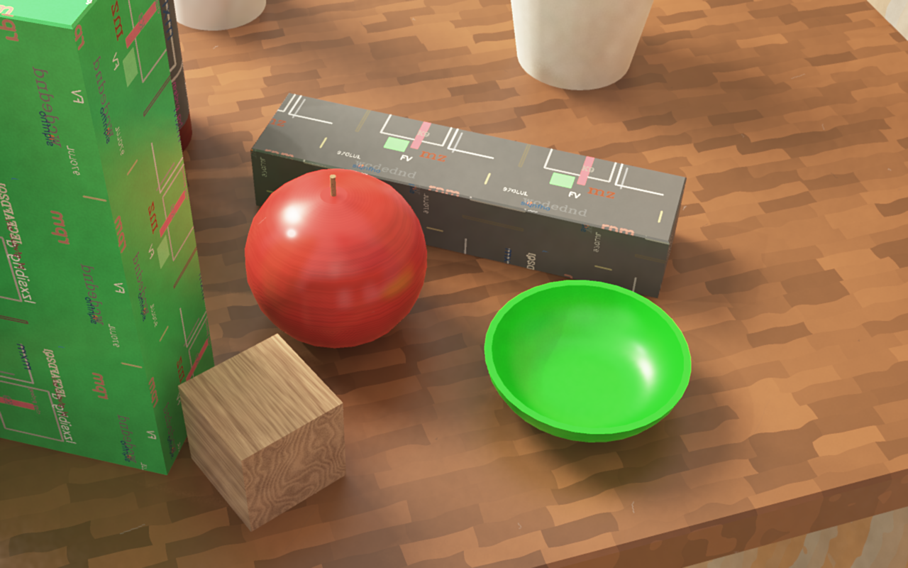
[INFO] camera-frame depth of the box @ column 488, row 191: 592 mm
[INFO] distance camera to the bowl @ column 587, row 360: 563 mm
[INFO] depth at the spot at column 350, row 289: 520 mm
